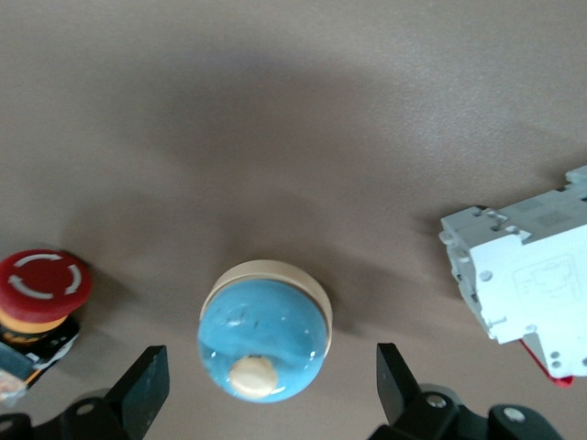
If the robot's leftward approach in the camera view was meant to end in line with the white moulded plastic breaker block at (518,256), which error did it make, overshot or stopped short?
overshot
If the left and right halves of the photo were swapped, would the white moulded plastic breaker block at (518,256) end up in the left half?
yes
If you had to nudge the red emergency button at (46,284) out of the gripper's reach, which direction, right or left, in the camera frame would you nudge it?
left
